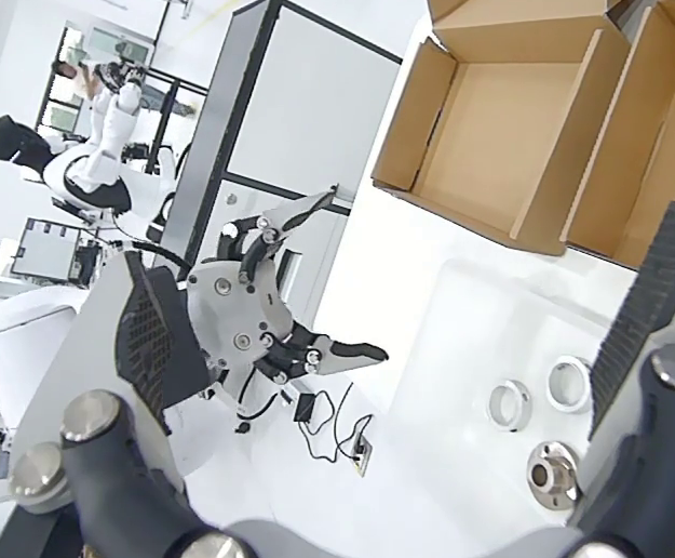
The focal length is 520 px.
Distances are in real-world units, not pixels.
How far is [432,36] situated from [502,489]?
0.625 m

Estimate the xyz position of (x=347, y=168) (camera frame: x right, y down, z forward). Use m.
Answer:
(0.008, -0.240, 1.145)

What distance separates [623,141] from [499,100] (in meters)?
0.245

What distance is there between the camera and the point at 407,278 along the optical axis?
717 mm

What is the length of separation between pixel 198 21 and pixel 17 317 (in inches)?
216.11

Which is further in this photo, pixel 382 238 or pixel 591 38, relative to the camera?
pixel 382 238

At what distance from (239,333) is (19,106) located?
650.4 centimetres

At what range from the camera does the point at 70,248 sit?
610.0 cm

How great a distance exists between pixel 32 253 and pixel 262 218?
253.67 inches

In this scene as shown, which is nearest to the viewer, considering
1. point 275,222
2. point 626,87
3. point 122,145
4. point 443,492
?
point 275,222

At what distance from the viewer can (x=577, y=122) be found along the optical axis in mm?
434

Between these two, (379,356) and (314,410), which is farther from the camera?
(314,410)

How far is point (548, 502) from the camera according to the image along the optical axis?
17.25 inches

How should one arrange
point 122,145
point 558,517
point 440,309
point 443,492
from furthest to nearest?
point 122,145 → point 440,309 → point 443,492 → point 558,517

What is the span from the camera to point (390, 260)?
0.767 metres

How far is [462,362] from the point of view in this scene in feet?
1.917

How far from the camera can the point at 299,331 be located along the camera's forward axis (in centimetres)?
36.7

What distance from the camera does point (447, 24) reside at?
64.1 centimetres

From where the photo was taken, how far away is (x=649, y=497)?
2.31 inches

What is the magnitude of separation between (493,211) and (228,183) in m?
0.612

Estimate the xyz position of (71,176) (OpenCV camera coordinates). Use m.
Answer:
(-0.973, -0.371, 2.001)

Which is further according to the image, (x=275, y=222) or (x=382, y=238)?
(x=382, y=238)

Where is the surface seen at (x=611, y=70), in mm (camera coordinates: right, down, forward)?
(246, -189, 429)
